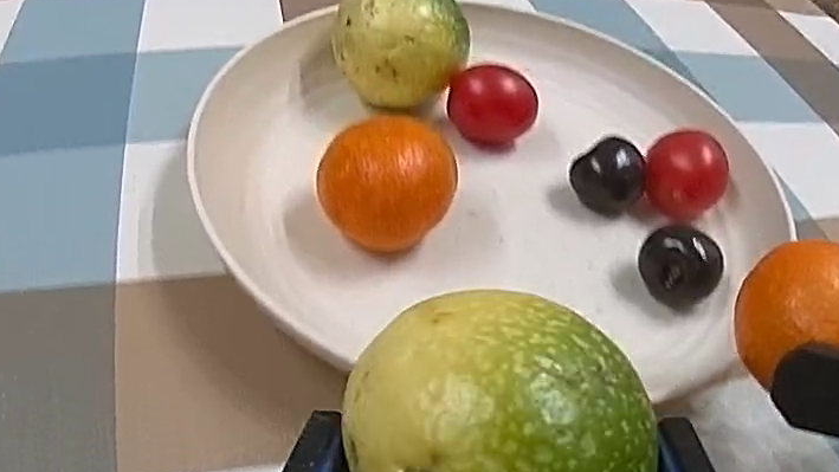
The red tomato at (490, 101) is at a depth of 0.248 m.
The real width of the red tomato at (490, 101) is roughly 0.032 m.
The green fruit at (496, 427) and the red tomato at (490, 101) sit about 0.170 m from each other.
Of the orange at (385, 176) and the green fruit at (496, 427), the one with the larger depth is the orange.
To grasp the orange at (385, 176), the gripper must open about 0.039 m.
